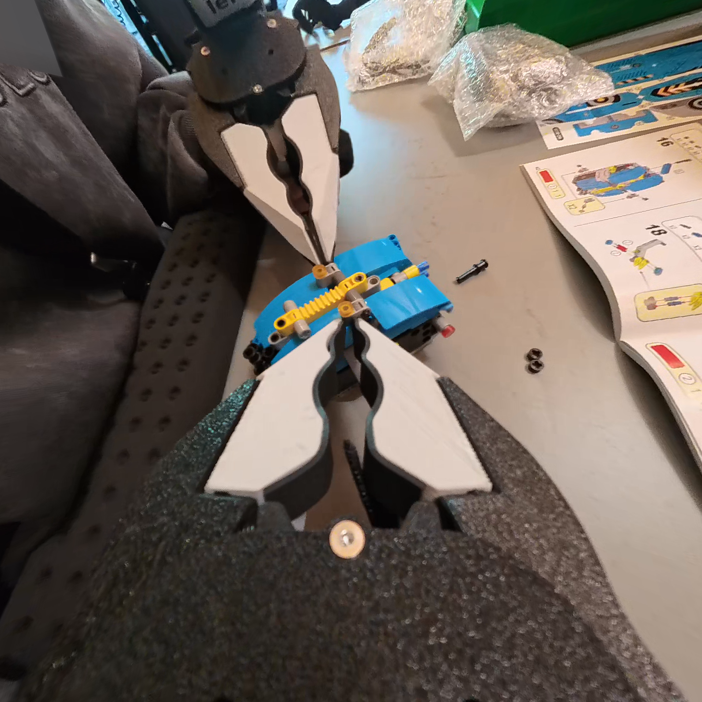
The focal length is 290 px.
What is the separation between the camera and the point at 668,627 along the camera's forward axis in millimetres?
118

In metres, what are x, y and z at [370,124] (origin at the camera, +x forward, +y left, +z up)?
(0.358, -0.023, 0.276)

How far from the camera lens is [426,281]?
165mm

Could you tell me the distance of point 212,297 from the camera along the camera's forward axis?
248 millimetres

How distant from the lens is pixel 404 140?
32.4cm

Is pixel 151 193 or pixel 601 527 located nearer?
pixel 601 527

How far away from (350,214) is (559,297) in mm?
193

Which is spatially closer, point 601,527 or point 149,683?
point 149,683

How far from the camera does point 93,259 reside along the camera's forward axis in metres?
0.24

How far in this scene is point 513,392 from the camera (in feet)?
0.57

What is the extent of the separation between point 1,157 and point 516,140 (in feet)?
1.27

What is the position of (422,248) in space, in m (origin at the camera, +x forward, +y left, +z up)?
(0.245, -0.060, 0.085)

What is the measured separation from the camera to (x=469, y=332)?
20.0 cm

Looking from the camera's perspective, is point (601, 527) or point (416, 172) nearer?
point (601, 527)

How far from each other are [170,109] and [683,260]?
1.353 feet

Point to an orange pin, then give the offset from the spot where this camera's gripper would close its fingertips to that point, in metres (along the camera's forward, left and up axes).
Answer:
(346,308), offset (-0.004, 0.001, 0.006)

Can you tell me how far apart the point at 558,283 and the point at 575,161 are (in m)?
0.13

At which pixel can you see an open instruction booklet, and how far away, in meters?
(626, 227), 0.194 meters

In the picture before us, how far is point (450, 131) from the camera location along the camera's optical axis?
312 millimetres
